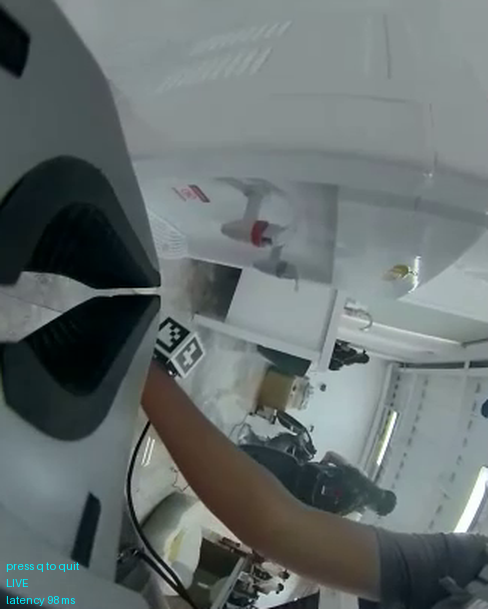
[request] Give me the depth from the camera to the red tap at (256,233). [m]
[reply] 0.20 m
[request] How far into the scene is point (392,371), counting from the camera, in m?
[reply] 4.34 m
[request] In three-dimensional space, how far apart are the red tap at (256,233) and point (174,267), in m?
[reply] 0.97 m
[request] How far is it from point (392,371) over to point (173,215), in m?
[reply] 5.51 m
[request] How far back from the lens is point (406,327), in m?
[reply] 2.28 m
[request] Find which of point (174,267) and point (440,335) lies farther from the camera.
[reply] point (440,335)
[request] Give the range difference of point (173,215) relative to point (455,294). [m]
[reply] -0.49 m
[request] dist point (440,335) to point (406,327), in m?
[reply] 0.46 m
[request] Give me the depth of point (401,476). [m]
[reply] 2.97 m
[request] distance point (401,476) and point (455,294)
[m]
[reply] 4.23 m
